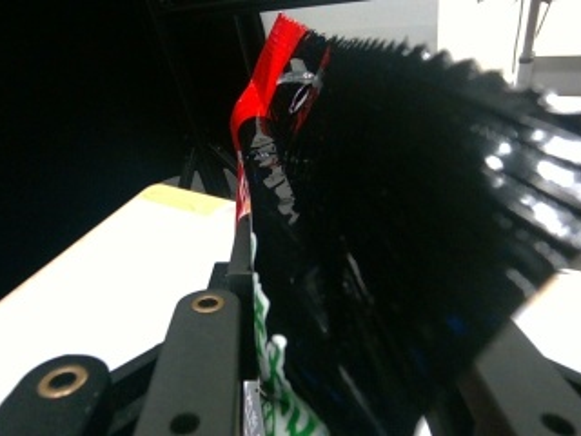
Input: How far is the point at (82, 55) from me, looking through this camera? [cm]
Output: approx. 115.2cm
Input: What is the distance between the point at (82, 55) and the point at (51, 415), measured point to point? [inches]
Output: approx. 53.1in
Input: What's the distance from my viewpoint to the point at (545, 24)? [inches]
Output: approx. 55.1in
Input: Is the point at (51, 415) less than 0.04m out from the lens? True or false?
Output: false
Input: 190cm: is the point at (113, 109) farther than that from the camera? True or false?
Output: false
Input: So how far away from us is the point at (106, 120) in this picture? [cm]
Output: approx. 126.2cm
